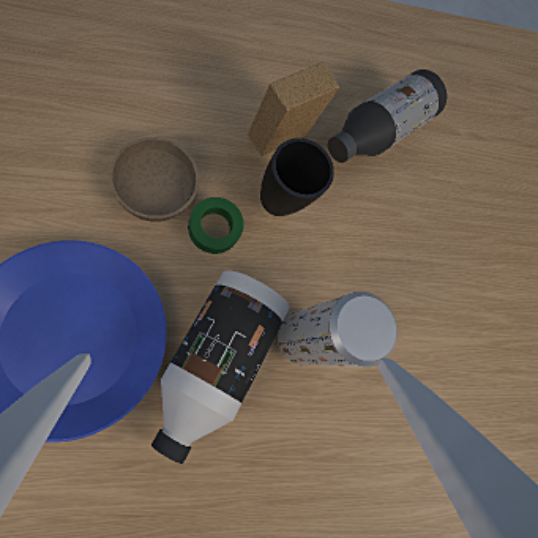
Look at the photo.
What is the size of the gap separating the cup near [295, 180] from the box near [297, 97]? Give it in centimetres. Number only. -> 2.2
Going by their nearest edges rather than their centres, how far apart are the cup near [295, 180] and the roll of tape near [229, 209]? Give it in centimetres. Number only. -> 2.7
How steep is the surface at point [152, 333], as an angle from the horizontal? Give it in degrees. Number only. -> 35
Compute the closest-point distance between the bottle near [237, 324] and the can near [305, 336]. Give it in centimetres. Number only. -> 0.7
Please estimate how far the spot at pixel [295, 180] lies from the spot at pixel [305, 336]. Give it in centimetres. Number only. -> 17.7
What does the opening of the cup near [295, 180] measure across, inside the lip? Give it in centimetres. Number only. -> 5.2
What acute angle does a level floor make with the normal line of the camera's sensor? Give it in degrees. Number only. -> 70
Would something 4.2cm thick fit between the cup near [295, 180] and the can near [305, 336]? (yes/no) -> Yes.
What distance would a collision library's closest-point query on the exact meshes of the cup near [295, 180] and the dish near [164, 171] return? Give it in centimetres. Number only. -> 6.3
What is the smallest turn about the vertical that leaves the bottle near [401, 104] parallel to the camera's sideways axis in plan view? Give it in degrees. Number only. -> 37
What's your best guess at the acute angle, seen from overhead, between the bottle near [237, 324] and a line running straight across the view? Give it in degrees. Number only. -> 62
